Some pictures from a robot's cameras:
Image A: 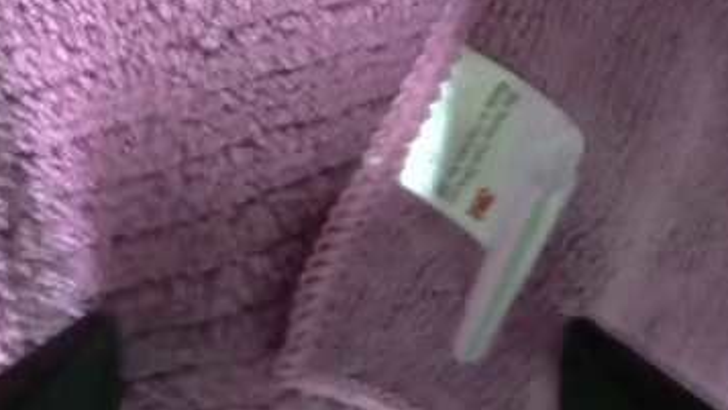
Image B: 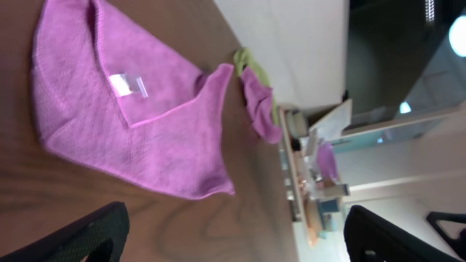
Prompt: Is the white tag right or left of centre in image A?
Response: right

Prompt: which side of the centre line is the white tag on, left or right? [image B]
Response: left

